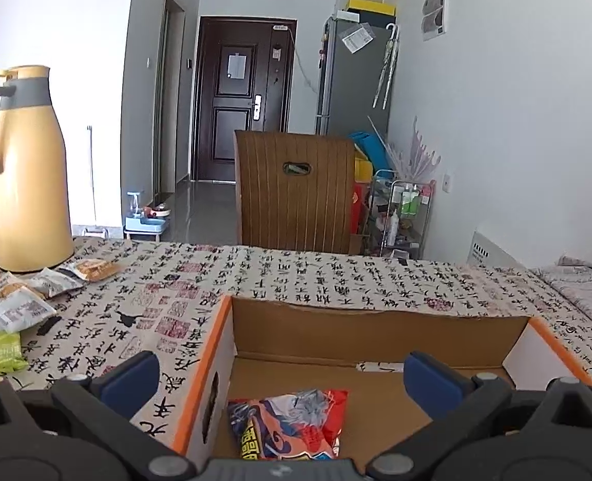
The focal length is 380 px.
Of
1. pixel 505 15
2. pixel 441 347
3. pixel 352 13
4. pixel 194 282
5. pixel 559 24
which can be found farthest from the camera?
pixel 352 13

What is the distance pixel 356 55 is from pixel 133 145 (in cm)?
185.5

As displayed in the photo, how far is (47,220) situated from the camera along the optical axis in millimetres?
485

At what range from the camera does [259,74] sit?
4353mm

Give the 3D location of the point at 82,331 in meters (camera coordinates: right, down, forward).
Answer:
(-0.234, 0.098, 0.367)

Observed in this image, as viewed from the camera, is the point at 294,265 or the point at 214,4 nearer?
the point at 294,265

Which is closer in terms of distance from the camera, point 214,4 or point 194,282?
point 194,282

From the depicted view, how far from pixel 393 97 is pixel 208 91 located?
249.6 centimetres

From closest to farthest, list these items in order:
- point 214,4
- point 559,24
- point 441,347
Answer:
point 441,347, point 559,24, point 214,4

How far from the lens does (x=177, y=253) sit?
0.608m

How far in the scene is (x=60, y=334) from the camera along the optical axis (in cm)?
35.5

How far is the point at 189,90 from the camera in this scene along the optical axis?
4.180m

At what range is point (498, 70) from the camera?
135.0 centimetres

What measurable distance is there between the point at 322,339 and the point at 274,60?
14.960 feet

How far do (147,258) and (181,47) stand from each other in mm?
3720

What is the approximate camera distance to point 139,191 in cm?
298.4

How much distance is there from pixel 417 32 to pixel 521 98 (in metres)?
1.390

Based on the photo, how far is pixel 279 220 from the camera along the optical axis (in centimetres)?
117.0

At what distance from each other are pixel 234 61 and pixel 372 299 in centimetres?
446.7

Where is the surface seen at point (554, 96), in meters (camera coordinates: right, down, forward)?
(0.868, -0.493, 1.011)

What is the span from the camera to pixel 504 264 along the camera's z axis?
1.298 meters

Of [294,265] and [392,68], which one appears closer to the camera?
[294,265]

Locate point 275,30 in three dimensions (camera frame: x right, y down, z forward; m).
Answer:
(-0.222, -2.548, 4.161)
